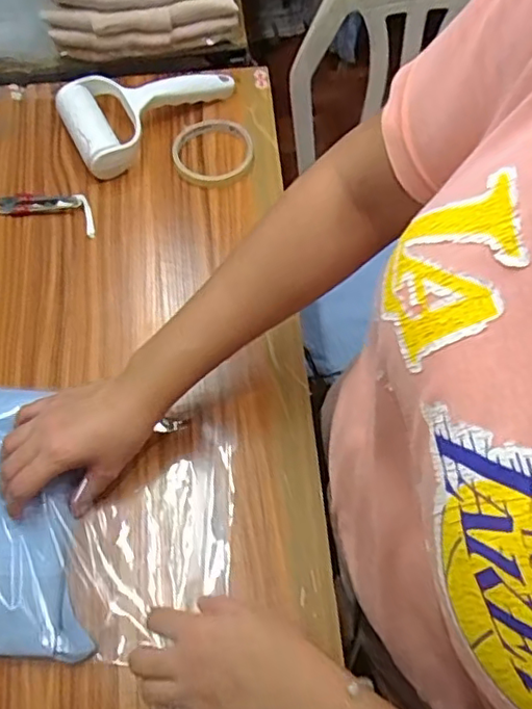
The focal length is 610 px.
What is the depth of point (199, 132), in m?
0.64
